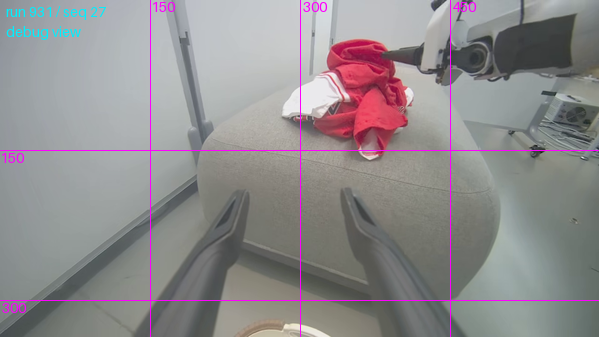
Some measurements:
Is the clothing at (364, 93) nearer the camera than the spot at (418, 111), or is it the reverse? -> The clothing at (364, 93).
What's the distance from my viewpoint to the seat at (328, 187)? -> ~36 centimeters.
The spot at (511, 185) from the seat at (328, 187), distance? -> ~92 centimeters.
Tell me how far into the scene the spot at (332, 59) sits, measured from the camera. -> ~42 centimeters.
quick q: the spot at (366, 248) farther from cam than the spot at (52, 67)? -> No.
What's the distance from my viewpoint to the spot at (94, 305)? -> ~47 centimeters.
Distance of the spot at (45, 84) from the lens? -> ~37 centimeters.
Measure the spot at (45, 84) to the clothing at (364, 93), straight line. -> ~55 centimeters.
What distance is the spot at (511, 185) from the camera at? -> ~86 centimeters.
